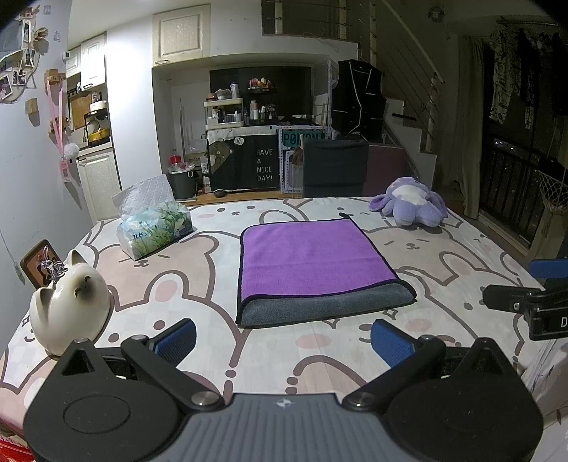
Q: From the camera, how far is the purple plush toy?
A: Looks like 2 feet.
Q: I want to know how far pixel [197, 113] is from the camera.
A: I'd say 7 feet.
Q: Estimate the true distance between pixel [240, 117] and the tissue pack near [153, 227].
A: The distance is about 6 feet.
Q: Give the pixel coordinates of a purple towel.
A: [312, 256]
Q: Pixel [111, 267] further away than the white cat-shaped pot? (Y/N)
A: Y.
